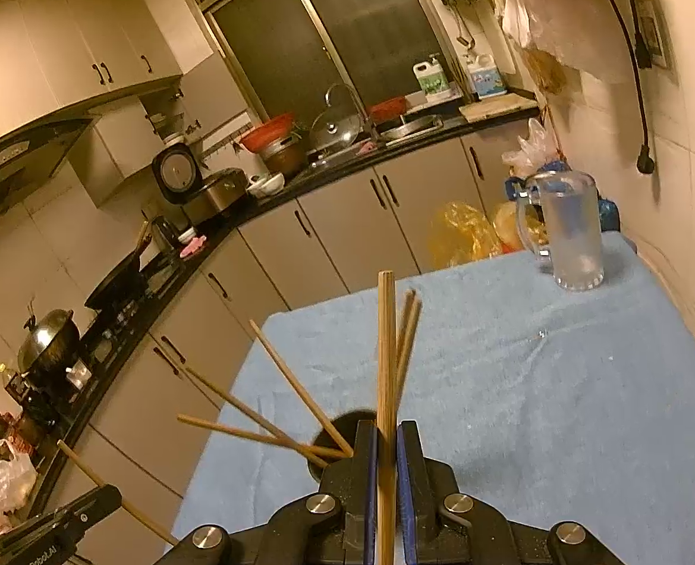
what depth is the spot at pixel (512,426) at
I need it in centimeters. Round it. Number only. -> 33
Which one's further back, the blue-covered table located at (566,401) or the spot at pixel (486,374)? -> spot at pixel (486,374)
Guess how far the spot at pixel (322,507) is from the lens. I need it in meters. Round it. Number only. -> 0.07
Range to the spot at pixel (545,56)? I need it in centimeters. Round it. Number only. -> 74
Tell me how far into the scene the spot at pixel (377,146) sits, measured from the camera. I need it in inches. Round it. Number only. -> 58
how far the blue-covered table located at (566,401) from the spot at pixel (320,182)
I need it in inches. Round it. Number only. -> 54
